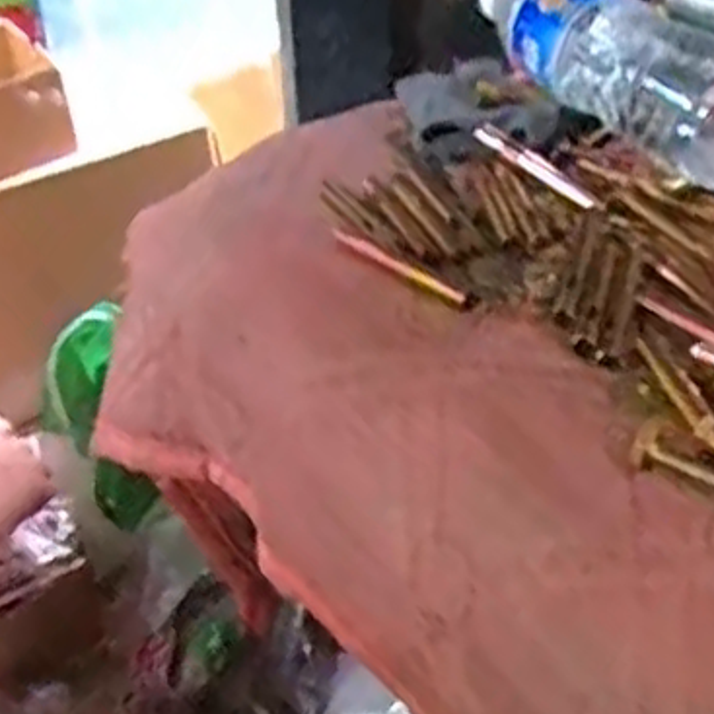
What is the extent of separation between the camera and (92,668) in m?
0.80

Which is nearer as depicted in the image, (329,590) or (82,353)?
(329,590)

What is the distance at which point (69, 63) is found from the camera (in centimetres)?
163.8

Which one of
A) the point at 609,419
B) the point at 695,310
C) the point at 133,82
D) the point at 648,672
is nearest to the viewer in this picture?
the point at 648,672

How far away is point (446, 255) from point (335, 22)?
30.6 cm

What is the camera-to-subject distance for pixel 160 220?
0.73 metres

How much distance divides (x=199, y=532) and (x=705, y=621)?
46.2 centimetres

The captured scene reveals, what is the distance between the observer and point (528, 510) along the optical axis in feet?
1.55

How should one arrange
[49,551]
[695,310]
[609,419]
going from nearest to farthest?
[609,419]
[695,310]
[49,551]

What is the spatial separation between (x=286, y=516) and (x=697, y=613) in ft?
0.80

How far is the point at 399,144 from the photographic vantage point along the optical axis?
69.0 centimetres

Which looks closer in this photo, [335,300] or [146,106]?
[335,300]

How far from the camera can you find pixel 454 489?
49.2 cm

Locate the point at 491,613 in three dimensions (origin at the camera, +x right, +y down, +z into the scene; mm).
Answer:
(53, 102, 462)

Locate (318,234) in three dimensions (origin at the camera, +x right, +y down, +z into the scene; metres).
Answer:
(-0.021, -0.064, 0.624)

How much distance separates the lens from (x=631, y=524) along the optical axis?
0.46m

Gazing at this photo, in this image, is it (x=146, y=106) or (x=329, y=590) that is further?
(x=146, y=106)

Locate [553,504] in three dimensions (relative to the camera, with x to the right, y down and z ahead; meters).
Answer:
(0.078, 0.059, 0.472)

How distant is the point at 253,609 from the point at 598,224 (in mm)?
414

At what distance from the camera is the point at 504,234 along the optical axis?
599 mm

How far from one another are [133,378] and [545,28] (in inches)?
12.21

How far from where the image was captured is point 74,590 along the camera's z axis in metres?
0.81

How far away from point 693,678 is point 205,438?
1.129 ft
